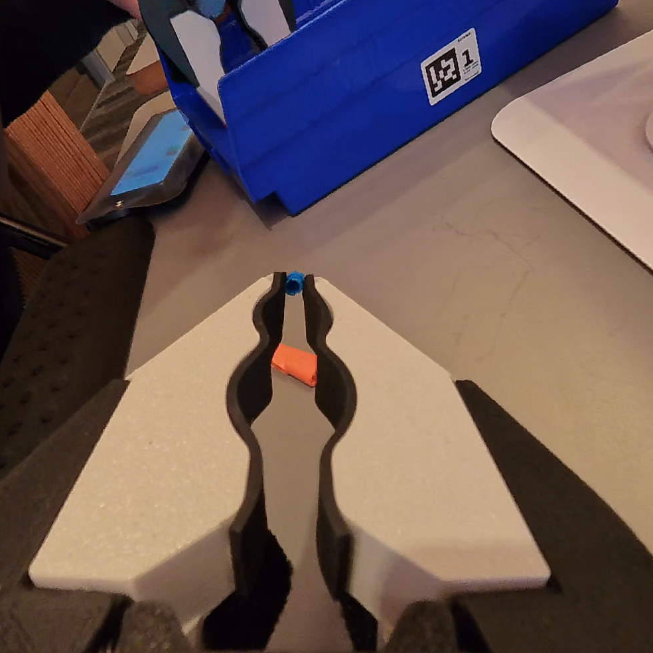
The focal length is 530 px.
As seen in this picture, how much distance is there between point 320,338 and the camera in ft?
0.38

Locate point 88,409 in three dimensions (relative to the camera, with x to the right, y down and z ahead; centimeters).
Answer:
(-3.9, 1.4, 8.6)

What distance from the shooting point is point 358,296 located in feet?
0.94

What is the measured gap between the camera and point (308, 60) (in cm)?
29.8

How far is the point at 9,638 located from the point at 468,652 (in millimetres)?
50

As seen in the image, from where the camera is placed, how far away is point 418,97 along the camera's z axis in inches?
13.72

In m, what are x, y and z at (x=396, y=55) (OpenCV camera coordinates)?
(0.041, -0.162, 0.324)

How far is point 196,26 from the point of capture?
32.9 cm

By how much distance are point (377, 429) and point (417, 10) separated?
303mm

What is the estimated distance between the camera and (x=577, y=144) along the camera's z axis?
0.29m

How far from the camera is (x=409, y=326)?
0.848 feet

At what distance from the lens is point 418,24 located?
0.32m

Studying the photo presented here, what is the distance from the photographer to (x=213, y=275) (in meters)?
0.35

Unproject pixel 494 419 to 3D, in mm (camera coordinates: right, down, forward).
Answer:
(27, 15, 89)
